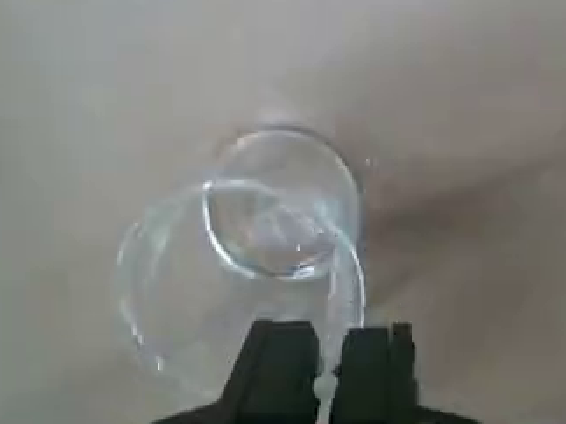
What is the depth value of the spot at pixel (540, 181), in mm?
288 millimeters

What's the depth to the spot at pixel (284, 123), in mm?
296 millimeters

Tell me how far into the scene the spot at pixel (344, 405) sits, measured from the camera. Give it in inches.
4.6 inches

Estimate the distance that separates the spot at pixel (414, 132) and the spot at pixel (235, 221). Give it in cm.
8.9 centimeters

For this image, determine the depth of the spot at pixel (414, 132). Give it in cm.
28.9 centimeters

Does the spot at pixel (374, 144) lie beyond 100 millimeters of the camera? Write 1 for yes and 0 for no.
1

